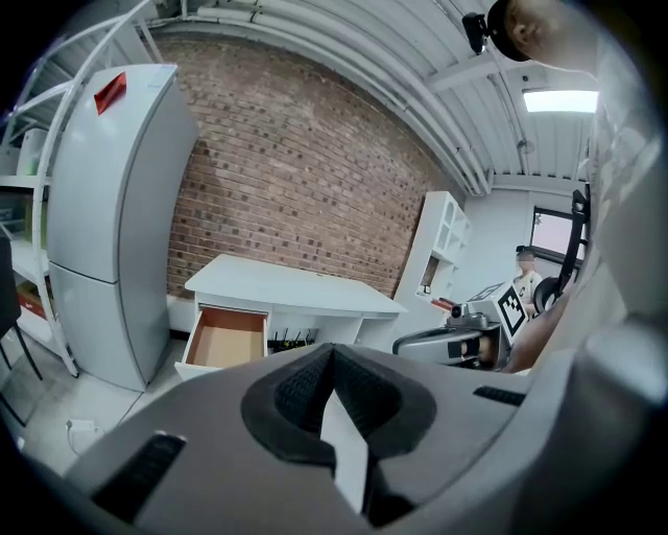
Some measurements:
Ranking the spot at column 349, row 121 and the spot at column 201, row 308 by distance from the camera, which comes out farther? Reply in plain English.
Answer: The spot at column 349, row 121 sits farther back.
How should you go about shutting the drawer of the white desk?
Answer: Push gently on the middle of its front panel, straight in towards the desk, until it stops.
How far off is the spot at column 355, row 269 from the point @ column 224, row 339? Reply in plain English.
Answer: Close to 118.2 centimetres.
Taking the point @ column 224, row 339 as the closer one, how much farther is the spot at column 347, row 315? Reply in plain English.
Answer: Just about 21.6 centimetres.
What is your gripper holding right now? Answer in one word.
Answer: Nothing
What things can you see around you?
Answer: I can see a fridge, a white desk with an open drawer, a brick wall, a white shelf unit, a black chair, people and a black-and-white marker.
